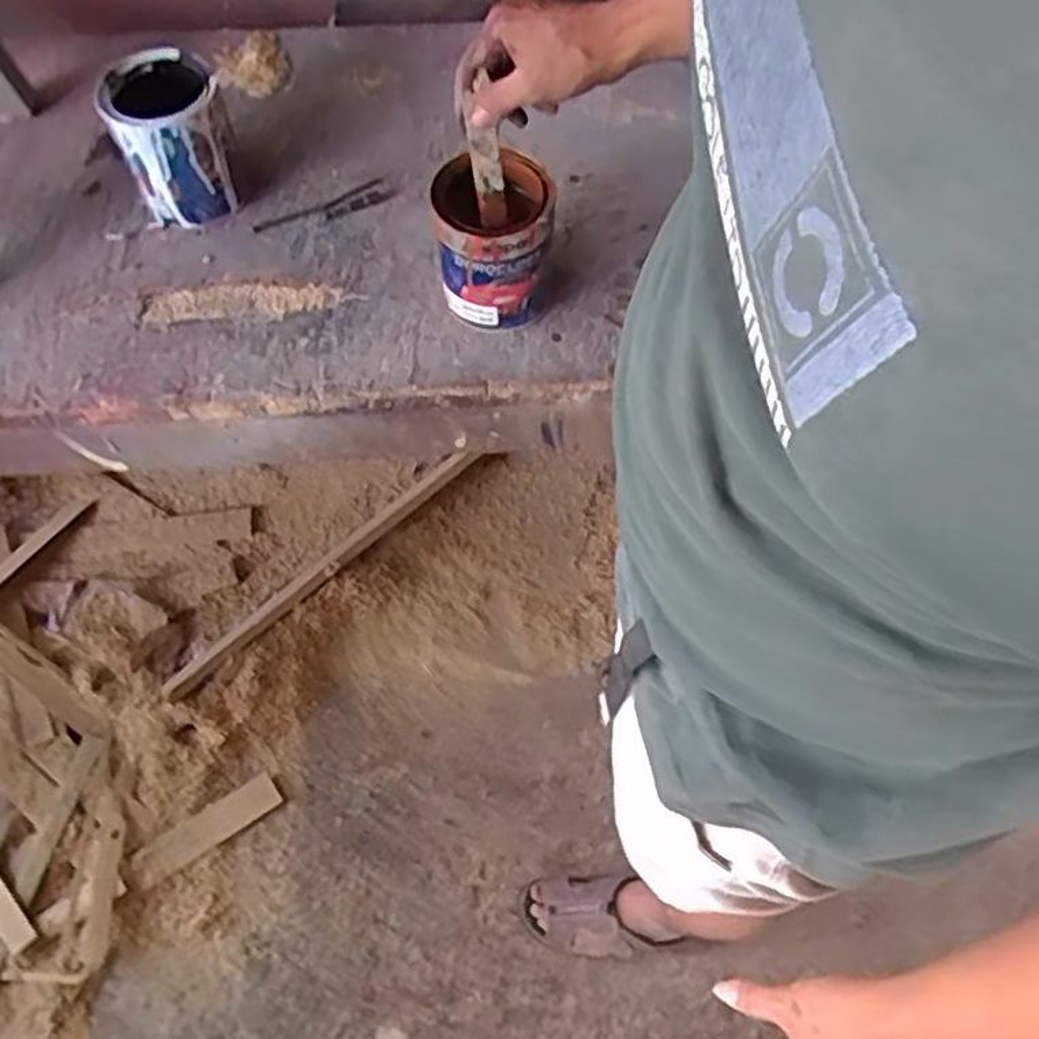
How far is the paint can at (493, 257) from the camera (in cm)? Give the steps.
Edges: (501, 146), (501, 329)
Real span ≈ 16.6 cm
Span in the image = 329 − 146 = 183 px
Focal length ≈ 870 px
Distance from the camera = focal length × real span / span in the image = 870 × 16.6 / 183 = 78.9 cm
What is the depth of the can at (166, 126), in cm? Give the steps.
Edges: (135, 53), (218, 218)
Real span ≈ 18.2 cm
Span in the image = √((218 − 135)² + (218 − 53)²) = 185 px
Distance from the camera = focal length × real span / span in the image = 870 × 18.2 / 185 = 85.6 cm
